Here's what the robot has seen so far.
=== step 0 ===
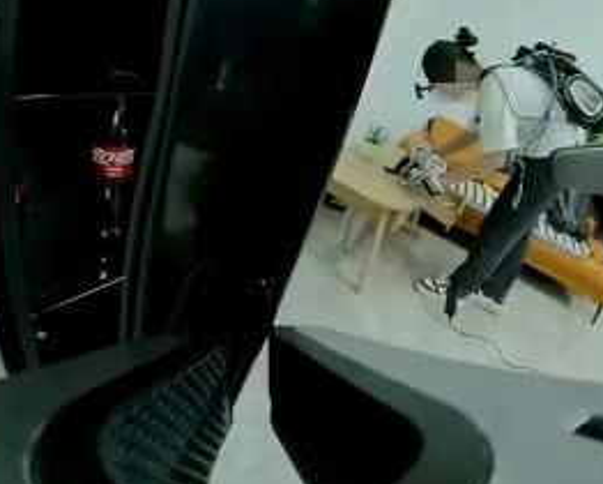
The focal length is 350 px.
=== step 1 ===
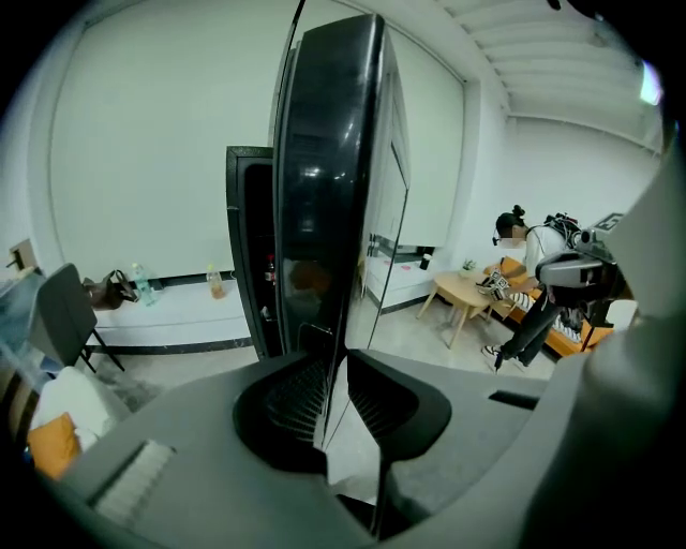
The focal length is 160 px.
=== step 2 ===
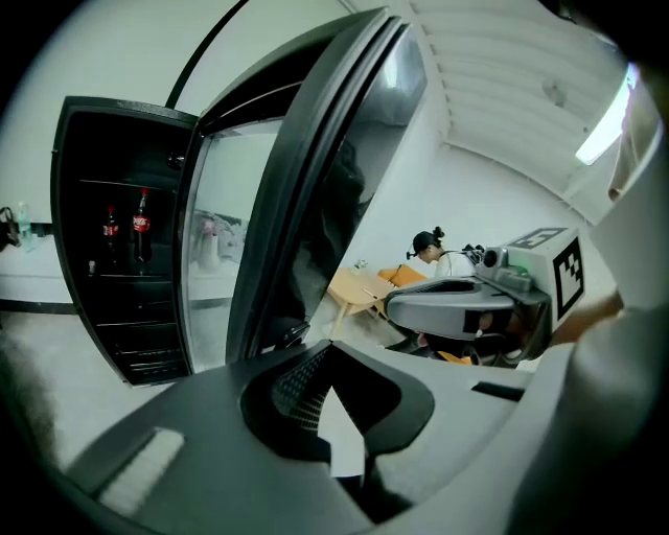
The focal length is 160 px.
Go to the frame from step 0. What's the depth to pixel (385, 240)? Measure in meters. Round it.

2.1 metres

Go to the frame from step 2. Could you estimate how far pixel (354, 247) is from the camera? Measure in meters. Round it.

1.7 metres

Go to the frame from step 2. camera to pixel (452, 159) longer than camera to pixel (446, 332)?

Yes

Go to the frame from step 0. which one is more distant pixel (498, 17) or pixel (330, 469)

Pixel (498, 17)

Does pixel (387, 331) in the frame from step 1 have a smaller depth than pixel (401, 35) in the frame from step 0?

Yes

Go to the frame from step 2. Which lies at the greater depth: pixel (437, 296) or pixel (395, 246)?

Pixel (395, 246)

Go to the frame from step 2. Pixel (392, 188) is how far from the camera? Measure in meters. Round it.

1.6 metres

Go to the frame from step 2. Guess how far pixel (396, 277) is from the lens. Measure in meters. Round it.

2.2 metres

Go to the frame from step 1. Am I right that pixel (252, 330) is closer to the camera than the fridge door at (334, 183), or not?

No

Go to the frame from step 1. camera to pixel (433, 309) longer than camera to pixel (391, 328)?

Yes

